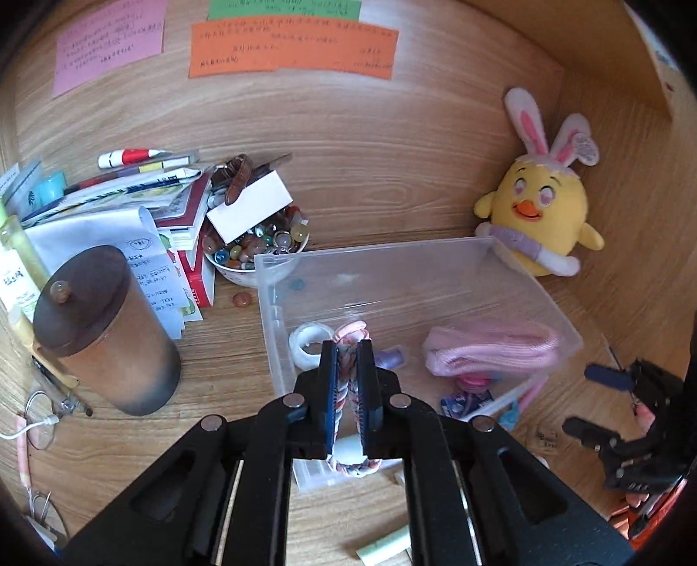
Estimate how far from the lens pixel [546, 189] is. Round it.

27 cm

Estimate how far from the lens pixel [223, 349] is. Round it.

22 cm

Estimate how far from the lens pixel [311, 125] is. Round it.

25 cm

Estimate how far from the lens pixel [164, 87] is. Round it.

16 cm

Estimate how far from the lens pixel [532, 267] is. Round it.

30 cm

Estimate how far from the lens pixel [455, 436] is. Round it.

6 cm

